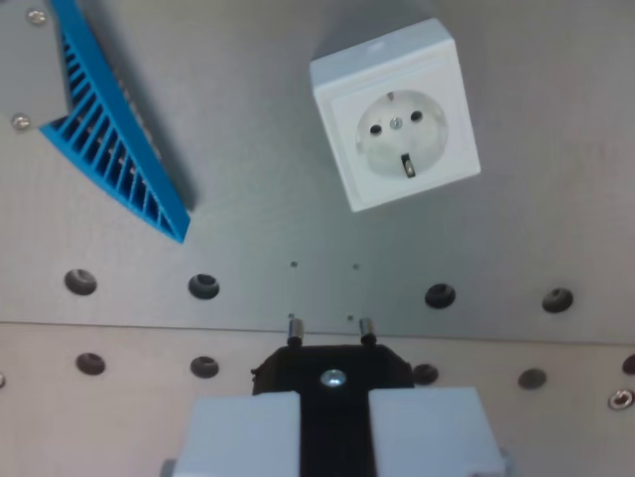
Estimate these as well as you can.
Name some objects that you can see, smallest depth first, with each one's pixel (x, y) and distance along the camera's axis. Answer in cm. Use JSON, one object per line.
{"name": "white power socket", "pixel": [394, 110], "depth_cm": 27.0}
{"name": "blue plastic bracket", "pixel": [100, 136], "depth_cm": 28.9}

